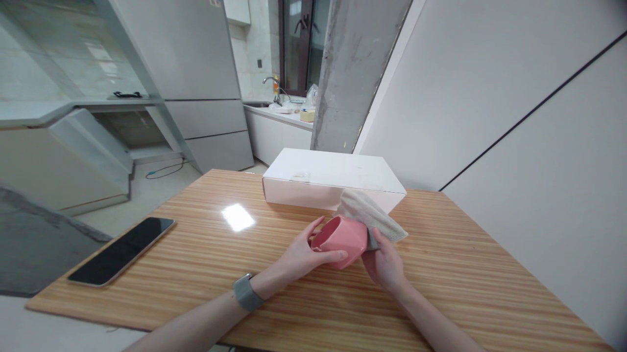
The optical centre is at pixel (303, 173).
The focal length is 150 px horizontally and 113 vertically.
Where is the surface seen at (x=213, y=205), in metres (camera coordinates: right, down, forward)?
(-0.255, 0.120, 0.435)

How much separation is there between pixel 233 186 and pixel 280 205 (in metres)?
0.191

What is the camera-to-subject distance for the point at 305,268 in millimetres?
224

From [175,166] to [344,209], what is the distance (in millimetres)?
2278

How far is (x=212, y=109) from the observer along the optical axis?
1.209 m

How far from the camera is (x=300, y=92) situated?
170.7 cm

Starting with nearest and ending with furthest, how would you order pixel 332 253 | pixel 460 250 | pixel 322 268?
pixel 332 253 → pixel 322 268 → pixel 460 250

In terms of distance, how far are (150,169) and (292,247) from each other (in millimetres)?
2362

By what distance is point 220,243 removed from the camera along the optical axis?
335 millimetres

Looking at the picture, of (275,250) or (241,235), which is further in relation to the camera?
(241,235)

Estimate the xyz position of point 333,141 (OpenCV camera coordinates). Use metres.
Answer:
(0.146, -0.208, 0.746)

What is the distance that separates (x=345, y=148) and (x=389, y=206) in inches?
16.57

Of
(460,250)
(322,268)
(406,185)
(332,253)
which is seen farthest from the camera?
(406,185)

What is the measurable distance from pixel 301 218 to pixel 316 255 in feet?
0.572

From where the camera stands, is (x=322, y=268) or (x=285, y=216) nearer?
(x=322, y=268)

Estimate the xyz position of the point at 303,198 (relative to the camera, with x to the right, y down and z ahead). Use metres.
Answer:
(0.001, 0.088, 0.410)

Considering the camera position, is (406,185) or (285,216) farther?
(406,185)

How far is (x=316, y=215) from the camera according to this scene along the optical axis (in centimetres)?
41.2

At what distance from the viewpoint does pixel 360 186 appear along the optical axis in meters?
0.365

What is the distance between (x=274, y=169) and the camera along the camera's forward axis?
0.404 metres

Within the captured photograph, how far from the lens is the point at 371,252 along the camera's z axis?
0.258m

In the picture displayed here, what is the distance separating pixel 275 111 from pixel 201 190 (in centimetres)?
102.1

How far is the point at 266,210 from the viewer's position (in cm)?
42.2
